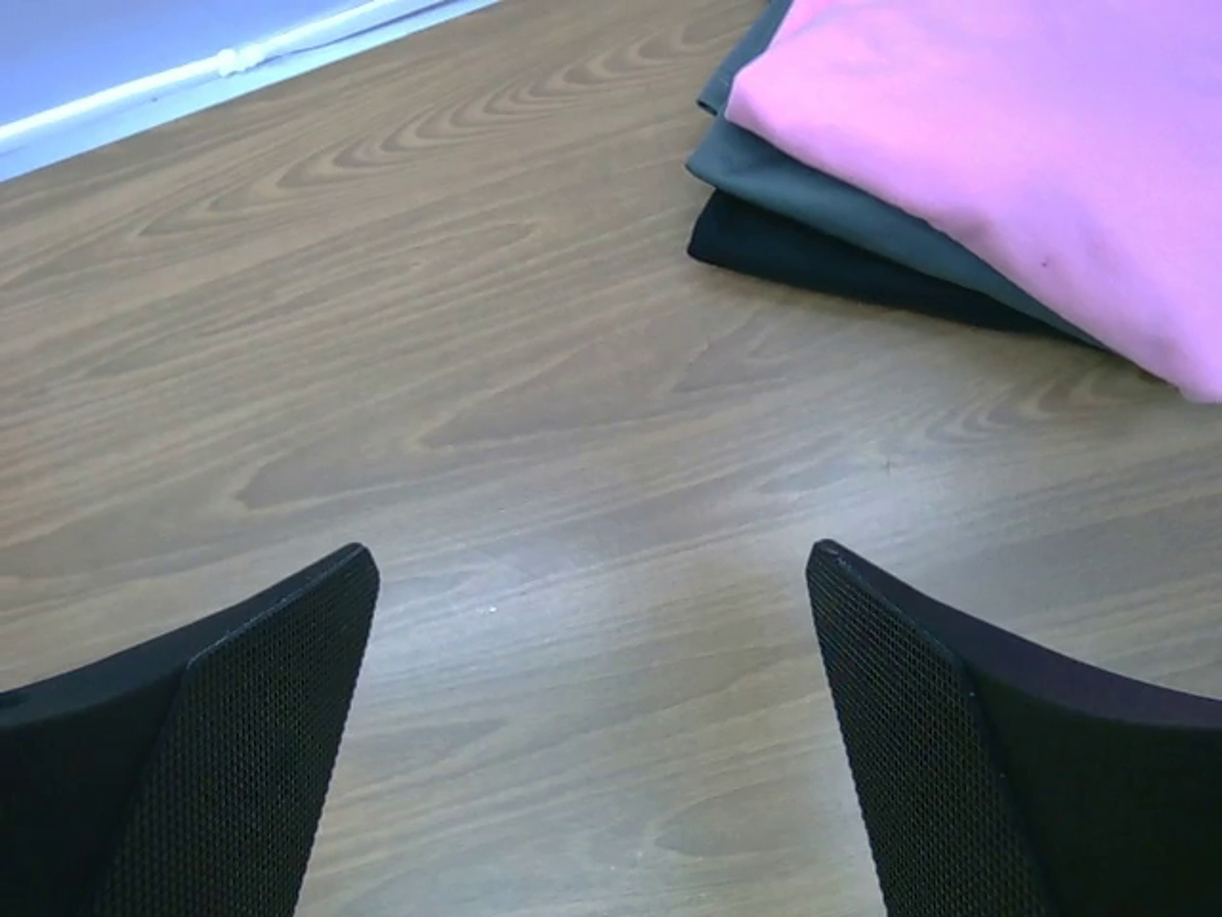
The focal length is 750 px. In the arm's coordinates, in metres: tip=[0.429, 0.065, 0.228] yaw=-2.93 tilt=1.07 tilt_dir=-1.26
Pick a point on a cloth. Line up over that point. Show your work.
Cloth: pixel (1051, 134)
Going straight down, the gripper lands at: (685, 585)
Offset right in the picture ≈ 0.145 m
Offset up in the picture ≈ 0.154 m
Picture right, in the arm's axes = (cos(yaw), sin(yaw)) = (cos(-2.93), sin(-2.93)) = (-0.978, -0.210)
Picture up, in the arm's axes = (-sin(yaw), cos(yaw)) = (0.210, -0.978)
Move = offset right · picture right + offset up · picture up = 0.145 · (-0.978, -0.210) + 0.154 · (0.210, -0.978) = (-0.109, -0.181) m
Target = tip + move = (0.429, 0.065) + (-0.109, -0.181) = (0.320, -0.116) m
Length of the move = √((-0.109)² + (-0.181)²) = 0.211 m
Lined up to begin with (within 0.02 m)? 0.211 ≥ 0.02, so no
